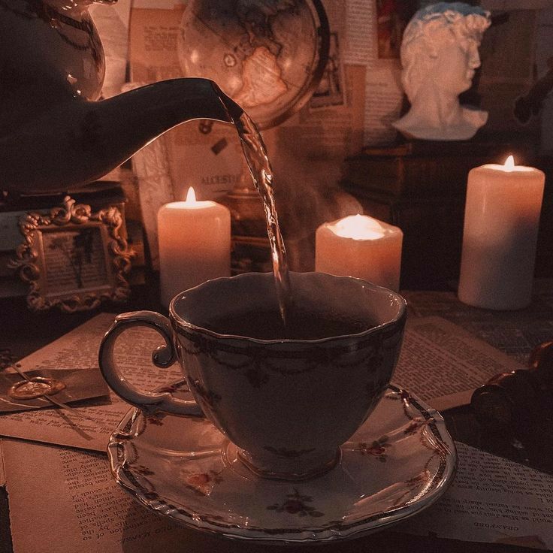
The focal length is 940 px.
| the white saucer @ <285, 508> camera range | 40.8 centimeters |
| the white teacup @ <275, 370> camera range | 40.3 centimeters |
| the spot at pixel <7, 473> camera range | 45.1 centimeters |
| the spot at pixel <481, 433> camera range | 49.1 centimeters |
| the spot at pixel <11, 81> camera range | 43.2 centimeters |
| the spot at pixel <391, 461> camera range | 43.9 centimeters |
| Euclidean distance the white saucer @ <285, 508> to the white teacup @ <275, 370> | 6.1 centimeters |
| the spot at pixel <7, 473> / the spot at pixel <11, 81> distance | 18.5 centimeters |
